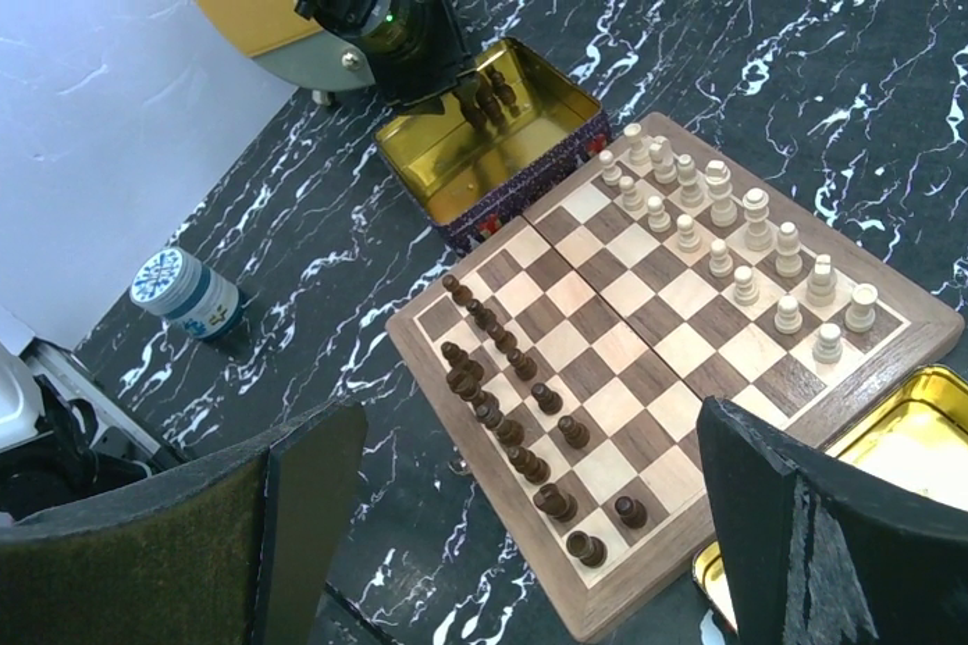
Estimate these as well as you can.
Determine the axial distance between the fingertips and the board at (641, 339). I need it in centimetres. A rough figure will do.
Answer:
18 cm
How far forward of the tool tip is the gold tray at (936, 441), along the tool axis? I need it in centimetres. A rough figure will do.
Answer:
8 cm
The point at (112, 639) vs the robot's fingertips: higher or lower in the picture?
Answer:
lower
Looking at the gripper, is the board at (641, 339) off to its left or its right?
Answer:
right
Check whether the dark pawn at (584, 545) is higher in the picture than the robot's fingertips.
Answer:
no
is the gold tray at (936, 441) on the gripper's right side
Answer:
yes
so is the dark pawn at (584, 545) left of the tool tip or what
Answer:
no
